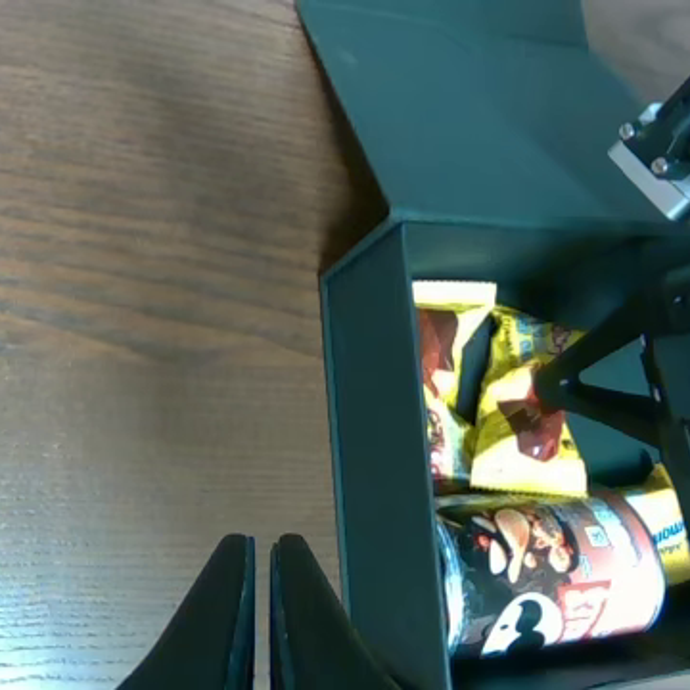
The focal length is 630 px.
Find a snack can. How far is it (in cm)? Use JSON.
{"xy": [551, 562], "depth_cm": 24.0}
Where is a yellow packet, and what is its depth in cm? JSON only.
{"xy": [652, 497], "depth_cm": 30.9}
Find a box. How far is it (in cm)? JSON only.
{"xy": [482, 102], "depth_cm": 31.4}
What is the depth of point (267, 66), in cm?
33.4
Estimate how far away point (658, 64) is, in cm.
41.8
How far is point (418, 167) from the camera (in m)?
0.261
